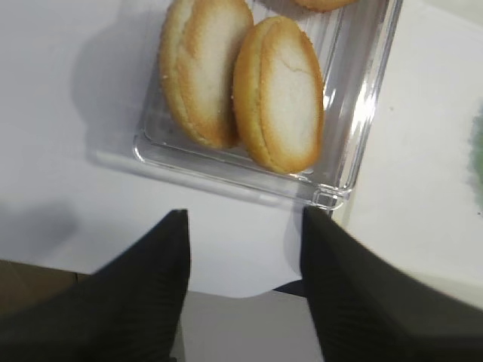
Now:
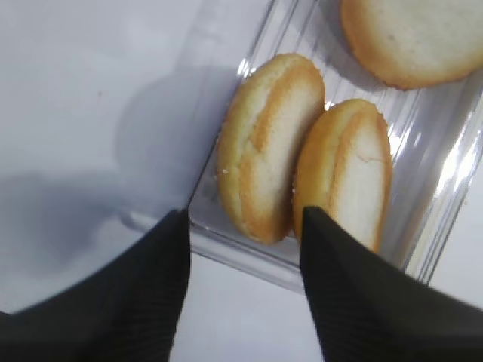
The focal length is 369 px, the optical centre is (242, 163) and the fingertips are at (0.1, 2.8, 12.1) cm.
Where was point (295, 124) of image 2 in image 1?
[226, 41]
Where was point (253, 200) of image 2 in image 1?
[196, 104]
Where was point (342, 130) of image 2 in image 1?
[263, 36]
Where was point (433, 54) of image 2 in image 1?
out of view
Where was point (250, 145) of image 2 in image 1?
[182, 48]
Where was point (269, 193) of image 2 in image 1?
[211, 100]
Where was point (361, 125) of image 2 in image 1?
[283, 36]
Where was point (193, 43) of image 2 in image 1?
out of view
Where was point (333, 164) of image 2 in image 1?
[258, 64]
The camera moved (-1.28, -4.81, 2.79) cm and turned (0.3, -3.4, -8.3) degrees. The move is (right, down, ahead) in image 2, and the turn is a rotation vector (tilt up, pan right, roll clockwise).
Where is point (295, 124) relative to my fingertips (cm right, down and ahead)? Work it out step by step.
Match in image 1: (226, 41)
Lens distortion: small
Without the rotation = (226, 41) rotated by (-0.3, 3.4, 8.3) degrees = (265, 44)
Shift in y = 44 − 124 = -80 px
Pixels from centre = 44 − 163 = -119 px
Depth = (focal length × move down − pixels from centre × move ahead) ÷ shift = (369 × (-4.81) − (-119) × 2.79) ÷ (-80) = (-1774.89 − (-332.01)) ÷ (-80) = -1442.88 ÷ (-80) = 18.0 cm
Right of the camera = (x − centre x) × depth ÷ focal length = (295 − 242) × 18.0 ÷ 369 = 2.6 cm
Down from the camera = (y − centre y) × depth ÷ focal length = (124 − 163) × 18.0 ÷ 369 = -1.9 cm
Offset = (right, down, depth) − fingertips = (2.6, -1.9, 18.0) − (0.1, 2.8, 12.1) = (2.5, -4.7, 5.9) cm
Would the fingertips close on that exact spot? no
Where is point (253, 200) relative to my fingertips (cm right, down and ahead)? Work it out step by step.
Match in image 1: (196, 104)
Lens distortion: small
Without the rotation = (196, 104) rotated by (-0.3, 3.4, 8.3) degrees = (227, 102)
Shift in y = 102 − 200 = -98 px
Pixels from centre = 102 − 163 = -61 px
Depth = (focal length × move down − pixels from centre × move ahead) ÷ shift = (369 × (-4.81) − (-61) × 2.79) ÷ (-98) = (-1774.89 − (-170.19)) ÷ (-98) = -1604.7 ÷ (-98) = 16.4 cm
Right of the camera = (x − centre x) × depth ÷ focal length = (253 − 242) × 16.4 ÷ 369 = 0.5 cm
Down from the camera = (y − centre y) × depth ÷ focal length = (200 − 163) × 16.4 ÷ 369 = 1.6 cm
Offset = (right, down, depth) − fingertips = (0.5, 1.6, 16.4) − (0.1, 2.8, 12.1) = (0.4, -1.2, 4.3) cm
Would the fingertips close on that exact spot? no
